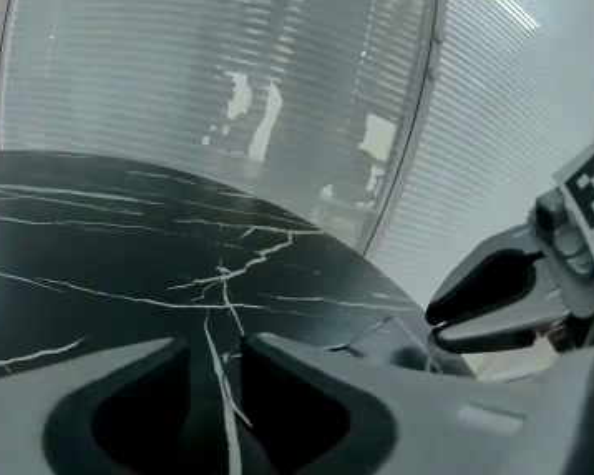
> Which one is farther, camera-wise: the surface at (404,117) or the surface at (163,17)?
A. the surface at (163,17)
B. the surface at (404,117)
B. the surface at (404,117)
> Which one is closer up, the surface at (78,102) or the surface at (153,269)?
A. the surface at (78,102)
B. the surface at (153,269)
B. the surface at (153,269)
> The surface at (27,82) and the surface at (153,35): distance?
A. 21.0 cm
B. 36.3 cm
B. 36.3 cm
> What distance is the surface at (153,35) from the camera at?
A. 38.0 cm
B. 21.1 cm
A. 38.0 cm
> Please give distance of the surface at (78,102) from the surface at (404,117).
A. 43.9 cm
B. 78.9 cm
B. 78.9 cm
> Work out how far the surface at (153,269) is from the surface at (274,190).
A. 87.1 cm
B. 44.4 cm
B. 44.4 cm
